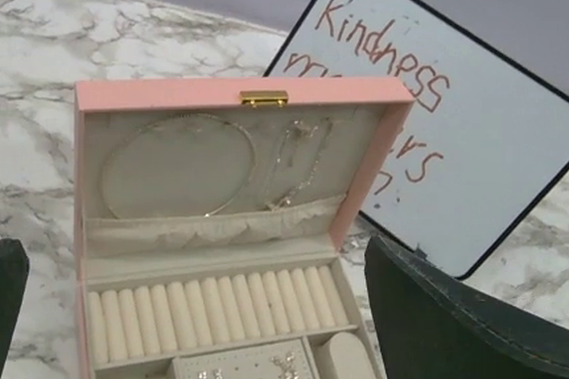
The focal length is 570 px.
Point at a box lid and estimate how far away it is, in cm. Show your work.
Location: (226, 161)
Edges: (77, 170), (380, 165)
Span in the image = √((380 - 77)² + (170 - 165)²) = 303 px
Real span ≈ 22.7 cm
Distance = focal length · real span / span in the image = 570 · 22.7 / 303 = 42.7 cm
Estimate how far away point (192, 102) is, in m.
0.346
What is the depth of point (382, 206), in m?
0.603
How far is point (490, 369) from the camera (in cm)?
8.1
